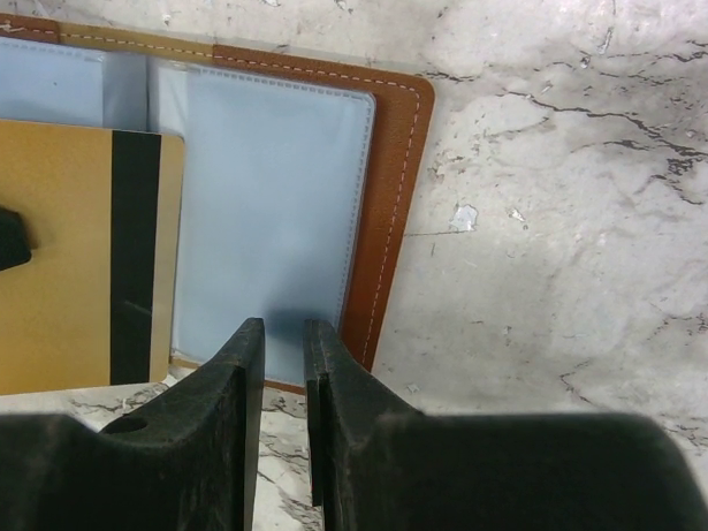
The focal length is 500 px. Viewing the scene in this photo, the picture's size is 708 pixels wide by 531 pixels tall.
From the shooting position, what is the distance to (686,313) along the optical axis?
0.14 metres

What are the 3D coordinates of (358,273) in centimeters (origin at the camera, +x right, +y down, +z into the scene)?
(0.1, 0.2, 14.6)

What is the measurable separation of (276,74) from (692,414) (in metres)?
0.15

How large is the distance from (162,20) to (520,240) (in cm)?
11.4

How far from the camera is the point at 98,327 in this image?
145mm

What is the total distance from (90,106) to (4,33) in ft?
0.10

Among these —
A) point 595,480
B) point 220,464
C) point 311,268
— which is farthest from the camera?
point 311,268

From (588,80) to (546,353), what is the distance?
7.6 cm

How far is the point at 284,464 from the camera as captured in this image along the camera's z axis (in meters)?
0.18

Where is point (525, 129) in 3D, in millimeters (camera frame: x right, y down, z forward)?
(43, -34, 131)

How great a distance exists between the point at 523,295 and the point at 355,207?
2.16 inches

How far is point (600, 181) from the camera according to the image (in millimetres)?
134

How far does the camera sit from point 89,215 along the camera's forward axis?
0.13 meters

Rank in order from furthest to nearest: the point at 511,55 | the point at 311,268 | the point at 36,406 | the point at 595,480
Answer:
1. the point at 36,406
2. the point at 311,268
3. the point at 511,55
4. the point at 595,480

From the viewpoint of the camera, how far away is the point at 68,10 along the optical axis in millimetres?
130

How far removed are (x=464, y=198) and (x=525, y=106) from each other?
27mm

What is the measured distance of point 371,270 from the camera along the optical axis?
0.15 m

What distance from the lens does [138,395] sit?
180mm

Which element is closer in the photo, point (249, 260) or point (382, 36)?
point (382, 36)

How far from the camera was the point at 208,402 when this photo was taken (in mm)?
82

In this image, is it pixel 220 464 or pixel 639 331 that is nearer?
pixel 220 464

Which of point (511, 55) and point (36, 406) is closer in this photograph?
point (511, 55)

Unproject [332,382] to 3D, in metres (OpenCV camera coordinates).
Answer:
(-0.004, 0.022, 0.093)
